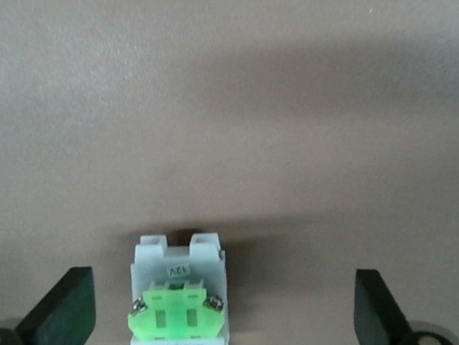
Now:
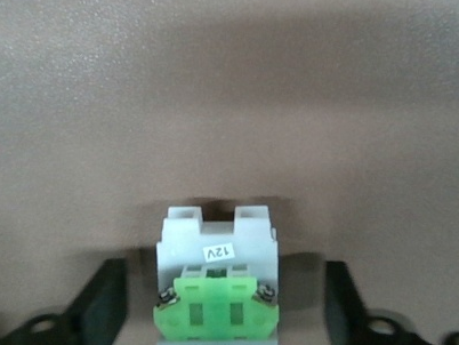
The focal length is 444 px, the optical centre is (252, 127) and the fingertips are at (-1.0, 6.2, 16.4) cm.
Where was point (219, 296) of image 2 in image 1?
[178, 304]
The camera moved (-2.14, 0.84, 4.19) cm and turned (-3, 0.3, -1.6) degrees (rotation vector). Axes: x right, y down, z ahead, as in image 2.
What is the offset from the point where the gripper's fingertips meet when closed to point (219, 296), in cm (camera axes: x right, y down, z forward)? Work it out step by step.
Same point in image 1: (178, 304)
Lens distortion: small
Corrected for the turn = (178, 304) rotated by (3, -0.3, 1.6) degrees = (173, 276)
Parallax in x = 173 − 219 = -46 px
Pixels from centre = 173 − 252 = -79 px
Depth = (focal length × move right − pixels from centre × move ahead) ÷ parallax = (444 × (-2.14) − (-79) × 4.19) ÷ (-46) = (-950.16 − (-331.01)) ÷ (-46) = -619.15 ÷ (-46) = 13.5 cm
Right of the camera = (x − centre x) × depth ÷ focal length = (219 − 252) × 13.5 ÷ 444 = -1.0 cm
Down from the camera = (y − centre y) × depth ÷ focal length = (296 − 127) × 13.5 ÷ 444 = 5.1 cm
From the fingertips = (right, down, depth) − fingertips = (-1.0, 5.1, 13.5) − (-1.0, 6.2, 16.4) = (0.0, -1.1, -2.9) cm
Between the fingers? maybe
